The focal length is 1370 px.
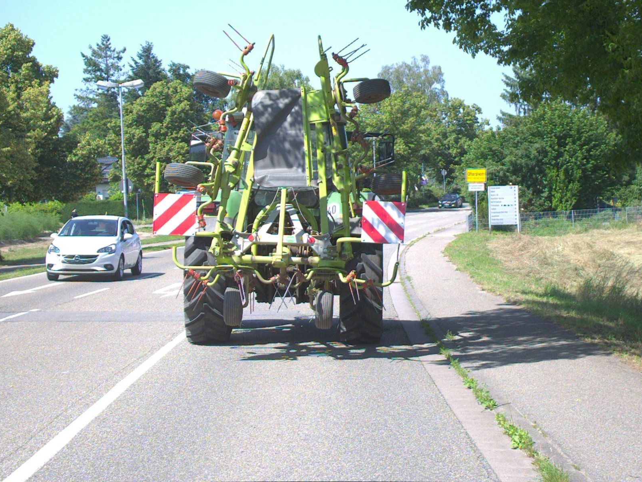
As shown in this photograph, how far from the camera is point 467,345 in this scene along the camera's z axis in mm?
15828

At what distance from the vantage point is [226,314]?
1530 centimetres

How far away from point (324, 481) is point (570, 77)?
421 inches

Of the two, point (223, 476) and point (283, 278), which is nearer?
point (223, 476)

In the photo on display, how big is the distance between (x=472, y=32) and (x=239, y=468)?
14.2m

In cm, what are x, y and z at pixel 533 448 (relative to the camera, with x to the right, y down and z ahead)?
(137, 133, 889)

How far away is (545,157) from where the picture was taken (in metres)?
69.2

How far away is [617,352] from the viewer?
1396 centimetres

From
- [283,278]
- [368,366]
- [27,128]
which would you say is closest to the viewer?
[368,366]

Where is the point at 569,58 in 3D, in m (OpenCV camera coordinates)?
(3.77, -2.75, 20.83)

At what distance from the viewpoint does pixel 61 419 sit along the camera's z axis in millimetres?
10320

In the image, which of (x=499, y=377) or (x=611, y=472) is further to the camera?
(x=499, y=377)

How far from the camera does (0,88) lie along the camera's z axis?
50.0 m

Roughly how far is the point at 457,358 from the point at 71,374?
162 inches

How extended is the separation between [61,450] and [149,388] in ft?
10.3

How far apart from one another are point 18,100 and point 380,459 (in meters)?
36.7

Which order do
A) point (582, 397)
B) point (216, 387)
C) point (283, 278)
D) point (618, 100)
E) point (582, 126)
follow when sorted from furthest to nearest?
point (582, 126) > point (618, 100) > point (283, 278) > point (216, 387) > point (582, 397)

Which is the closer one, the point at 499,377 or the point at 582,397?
the point at 582,397

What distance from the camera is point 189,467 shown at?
8.31 metres

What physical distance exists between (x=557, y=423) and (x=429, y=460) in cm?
153

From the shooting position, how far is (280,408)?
1086 cm

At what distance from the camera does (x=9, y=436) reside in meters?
9.54

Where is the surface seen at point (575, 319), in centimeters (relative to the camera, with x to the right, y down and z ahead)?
(339, 104, 1832)
